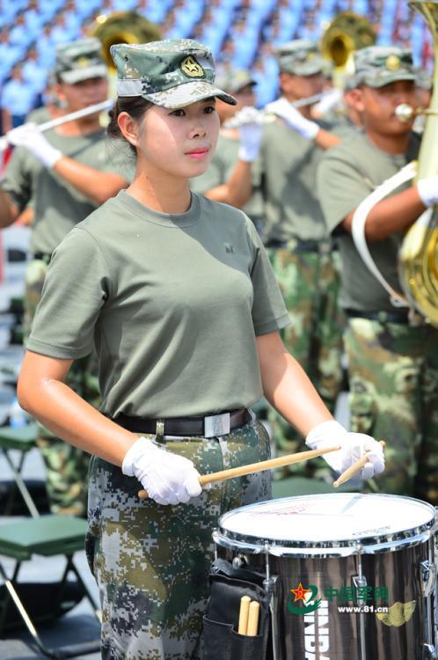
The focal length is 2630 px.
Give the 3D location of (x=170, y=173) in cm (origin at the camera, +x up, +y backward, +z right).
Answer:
(32, -541, -10)

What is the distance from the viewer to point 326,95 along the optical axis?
15156 mm

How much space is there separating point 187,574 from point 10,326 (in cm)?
1547

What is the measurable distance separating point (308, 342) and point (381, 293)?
3446 millimetres

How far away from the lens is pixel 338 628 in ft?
15.5

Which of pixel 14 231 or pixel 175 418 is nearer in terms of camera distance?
pixel 175 418

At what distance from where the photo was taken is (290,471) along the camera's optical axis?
1232cm

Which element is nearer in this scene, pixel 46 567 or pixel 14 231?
pixel 46 567

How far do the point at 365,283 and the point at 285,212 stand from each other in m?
3.78

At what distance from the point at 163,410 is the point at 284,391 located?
1.66ft

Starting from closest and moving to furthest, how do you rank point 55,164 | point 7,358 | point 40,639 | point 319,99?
point 40,639, point 55,164, point 319,99, point 7,358

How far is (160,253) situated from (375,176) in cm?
432

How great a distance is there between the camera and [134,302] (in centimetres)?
530

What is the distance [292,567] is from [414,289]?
4337mm

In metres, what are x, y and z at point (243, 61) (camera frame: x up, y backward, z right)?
(5.86, -57.34, 0.53)

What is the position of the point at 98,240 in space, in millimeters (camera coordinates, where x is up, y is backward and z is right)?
(180, -5285, -243)

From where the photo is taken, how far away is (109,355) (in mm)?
5461

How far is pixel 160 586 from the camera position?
538 centimetres

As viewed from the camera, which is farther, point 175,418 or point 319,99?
point 319,99

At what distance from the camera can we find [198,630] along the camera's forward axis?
18.1 ft

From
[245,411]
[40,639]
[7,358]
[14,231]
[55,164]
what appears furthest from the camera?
[14,231]

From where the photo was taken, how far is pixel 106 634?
217 inches

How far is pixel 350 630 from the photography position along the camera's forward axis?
4.73 meters
